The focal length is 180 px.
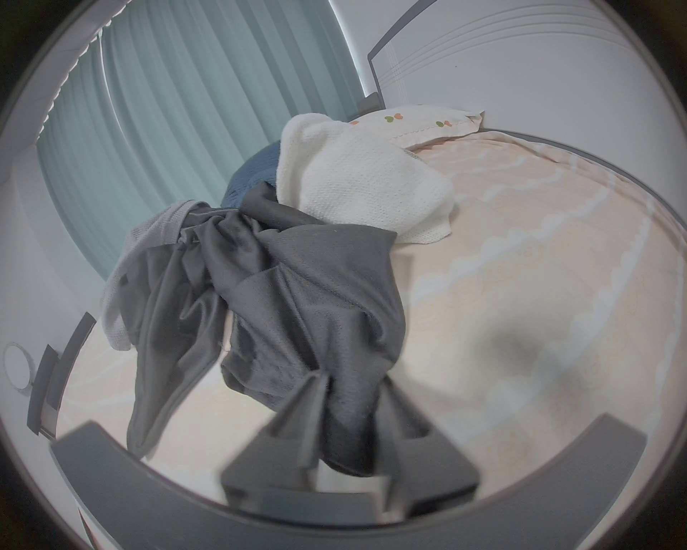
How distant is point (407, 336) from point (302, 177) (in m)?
0.132

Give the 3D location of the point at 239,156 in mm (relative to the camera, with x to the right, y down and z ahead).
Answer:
(-701, -801, 1020)

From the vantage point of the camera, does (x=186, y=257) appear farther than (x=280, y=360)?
Yes

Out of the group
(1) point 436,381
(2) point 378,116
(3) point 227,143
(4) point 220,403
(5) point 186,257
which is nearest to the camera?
(1) point 436,381

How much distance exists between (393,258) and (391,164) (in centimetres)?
7.0

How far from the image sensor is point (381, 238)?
0.112m

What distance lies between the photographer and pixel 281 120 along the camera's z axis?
0.950 metres

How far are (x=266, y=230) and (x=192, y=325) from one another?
4.16 inches

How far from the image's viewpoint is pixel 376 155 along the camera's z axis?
0.394ft

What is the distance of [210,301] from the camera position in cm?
14.2

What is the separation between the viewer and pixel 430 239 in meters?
0.136

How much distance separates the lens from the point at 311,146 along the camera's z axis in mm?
118

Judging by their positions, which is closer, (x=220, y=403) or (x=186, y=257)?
(x=220, y=403)

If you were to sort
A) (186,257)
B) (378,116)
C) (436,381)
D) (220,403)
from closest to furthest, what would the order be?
(436,381)
(220,403)
(186,257)
(378,116)

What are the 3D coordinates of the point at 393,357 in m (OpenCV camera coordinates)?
(0.024, 0.039, 0.082)

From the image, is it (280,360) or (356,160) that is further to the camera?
(356,160)

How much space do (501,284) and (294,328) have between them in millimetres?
123

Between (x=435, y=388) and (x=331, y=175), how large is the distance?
0.473 ft

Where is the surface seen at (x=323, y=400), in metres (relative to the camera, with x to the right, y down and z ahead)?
(-0.008, 0.049, 0.063)

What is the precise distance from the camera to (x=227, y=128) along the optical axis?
880 millimetres

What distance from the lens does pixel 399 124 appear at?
0.351 meters

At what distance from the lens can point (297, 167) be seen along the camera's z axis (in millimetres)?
126

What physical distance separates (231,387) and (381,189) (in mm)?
165
